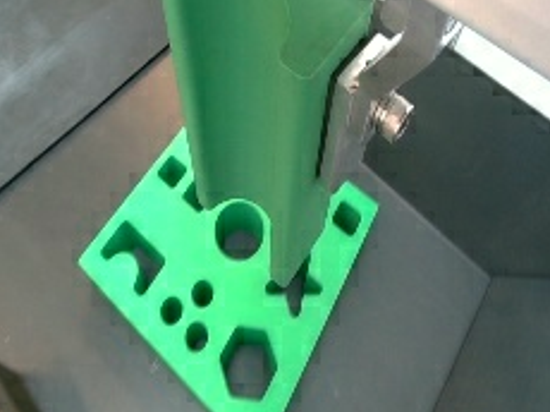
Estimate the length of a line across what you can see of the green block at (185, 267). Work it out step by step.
True size ≈ 23.9 cm
Edges: (103, 228), (321, 331)
Size in the image = √((321 − 103)² + (331 − 228)²) = 241 px
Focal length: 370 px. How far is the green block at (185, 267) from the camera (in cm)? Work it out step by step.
Depth = focal length × true size ÷ size in the image = 370 × 23.9 ÷ 241 = 36.7 cm
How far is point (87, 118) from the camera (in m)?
0.52
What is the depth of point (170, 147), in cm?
44.1
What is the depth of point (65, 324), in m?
0.40
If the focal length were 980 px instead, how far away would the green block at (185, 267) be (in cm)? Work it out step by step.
Depth = focal length × true size ÷ size in the image = 980 × 23.9 ÷ 241 = 97.2 cm
